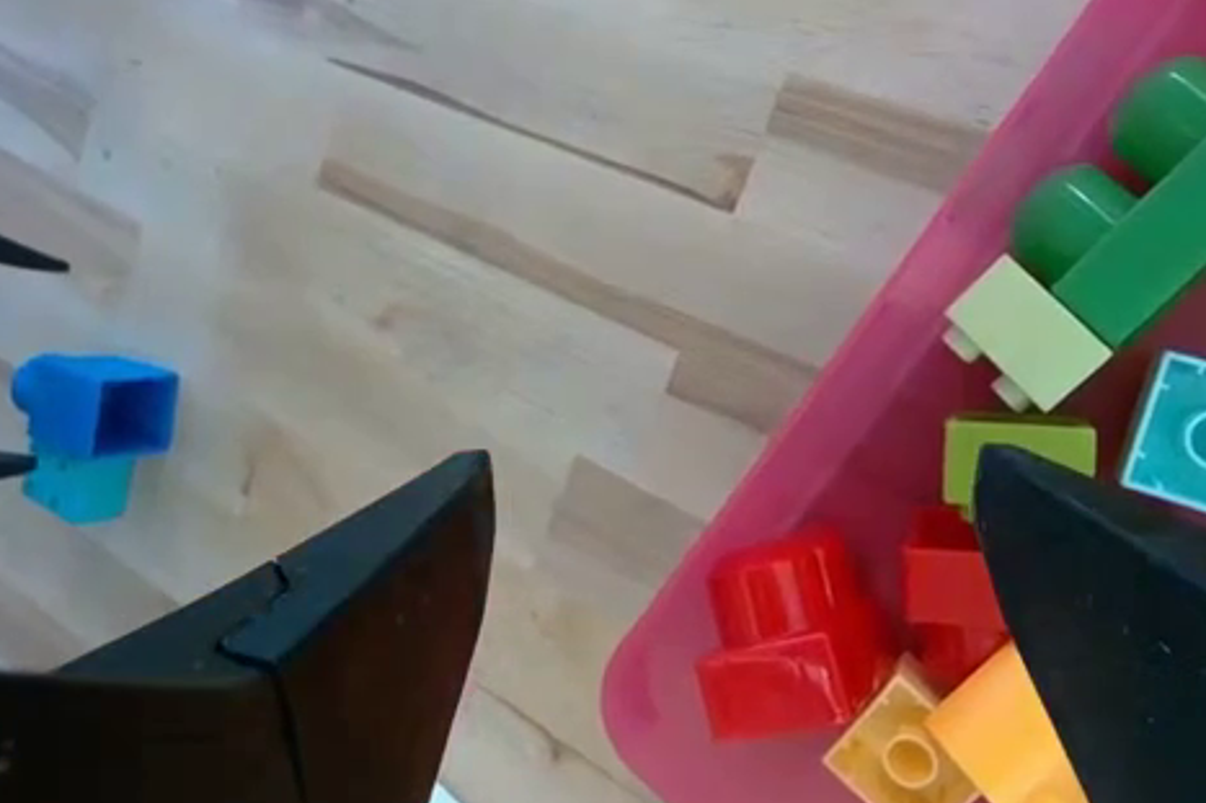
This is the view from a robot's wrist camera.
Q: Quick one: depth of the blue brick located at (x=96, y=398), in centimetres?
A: 30.6 cm.
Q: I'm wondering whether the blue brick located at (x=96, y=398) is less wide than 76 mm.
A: Yep.
